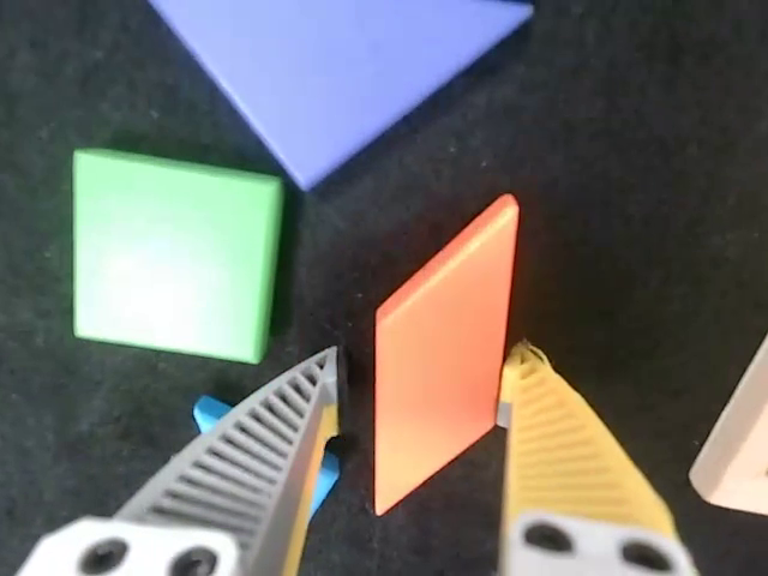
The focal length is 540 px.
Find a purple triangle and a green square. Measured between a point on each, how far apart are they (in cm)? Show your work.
Purple triangle: pixel (330, 72), depth ~ 8.8 cm
Green square: pixel (174, 255), depth ~ 9.5 cm
Difference in the image plane ~ 4.0 cm
Depth difference = 9.5 - 8.8 = 0.7 cm
Distance = sqrt(difference in the image plane**2 + depth difference**2) = sqrt(4.0**2 + 0.7**2) = 4.1 cm
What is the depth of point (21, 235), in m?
0.103
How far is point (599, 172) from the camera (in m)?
0.101
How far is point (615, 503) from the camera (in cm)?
8.0
